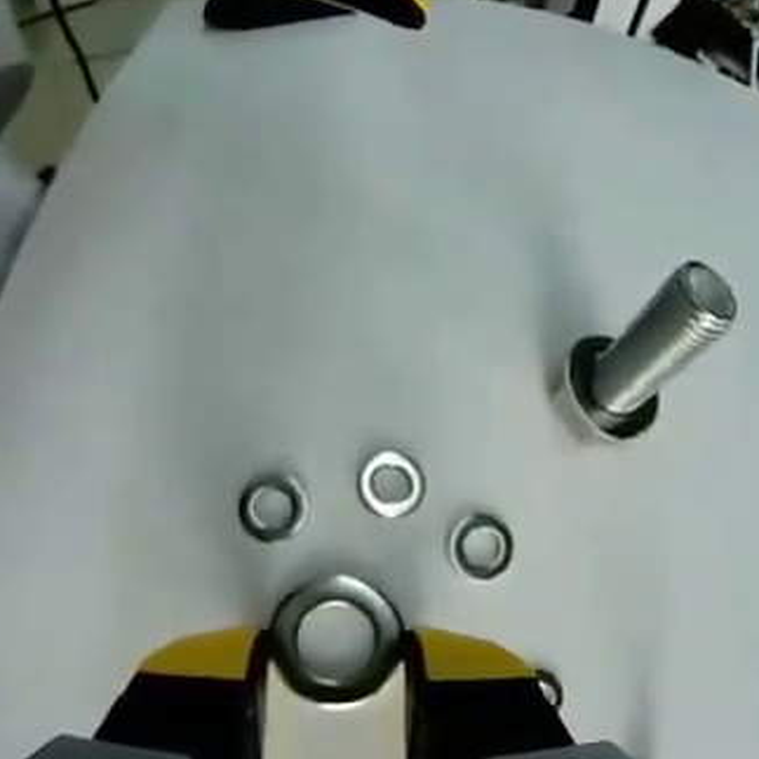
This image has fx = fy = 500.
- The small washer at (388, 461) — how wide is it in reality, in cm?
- I'd estimate 1.8 centimeters.
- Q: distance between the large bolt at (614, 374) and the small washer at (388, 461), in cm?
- approx 7.1 centimeters
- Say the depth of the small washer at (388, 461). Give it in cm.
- Approximately 14.3 centimeters.
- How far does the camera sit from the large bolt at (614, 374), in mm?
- About 123 millimeters from the camera.
